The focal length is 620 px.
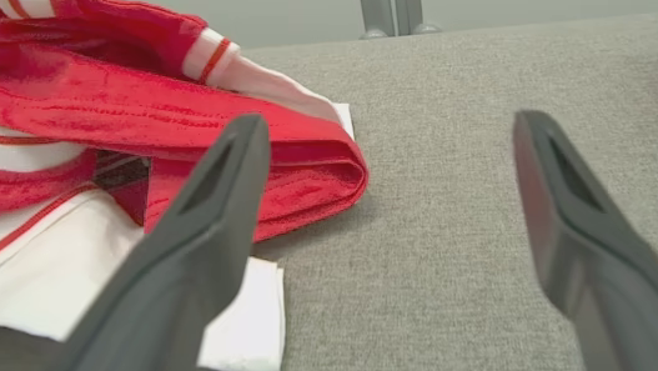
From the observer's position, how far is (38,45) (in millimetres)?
252

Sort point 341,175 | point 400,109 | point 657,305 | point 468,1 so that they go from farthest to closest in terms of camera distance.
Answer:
point 468,1 > point 400,109 > point 341,175 > point 657,305

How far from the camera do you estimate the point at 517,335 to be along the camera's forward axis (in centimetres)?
22.4

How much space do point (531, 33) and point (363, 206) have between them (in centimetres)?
21.7

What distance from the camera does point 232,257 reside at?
0.091 m

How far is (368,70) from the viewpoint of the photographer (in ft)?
1.307

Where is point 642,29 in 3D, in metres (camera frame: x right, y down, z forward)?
(0.211, -0.103, 0.391)

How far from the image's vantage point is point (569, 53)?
0.376 m

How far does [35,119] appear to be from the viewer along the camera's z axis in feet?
0.805

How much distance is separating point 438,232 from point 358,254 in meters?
0.035

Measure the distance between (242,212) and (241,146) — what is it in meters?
0.012

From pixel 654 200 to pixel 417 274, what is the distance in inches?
4.22

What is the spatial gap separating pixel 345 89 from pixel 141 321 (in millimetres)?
316

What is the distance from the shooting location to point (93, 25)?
0.249 metres

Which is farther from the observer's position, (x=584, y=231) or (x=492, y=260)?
(x=492, y=260)

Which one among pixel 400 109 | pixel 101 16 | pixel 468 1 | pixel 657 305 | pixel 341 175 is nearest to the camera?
pixel 657 305

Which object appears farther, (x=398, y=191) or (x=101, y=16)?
(x=398, y=191)

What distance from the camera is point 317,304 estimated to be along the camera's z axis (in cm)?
24.9

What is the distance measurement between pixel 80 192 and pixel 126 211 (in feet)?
0.072

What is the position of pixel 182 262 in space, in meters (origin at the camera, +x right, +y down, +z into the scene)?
(-0.018, 0.010, 0.083)

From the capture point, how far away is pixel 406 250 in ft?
0.857

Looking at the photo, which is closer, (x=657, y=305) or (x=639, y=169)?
(x=657, y=305)

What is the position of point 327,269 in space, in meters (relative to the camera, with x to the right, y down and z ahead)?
(0.000, 0.033, 0.261)
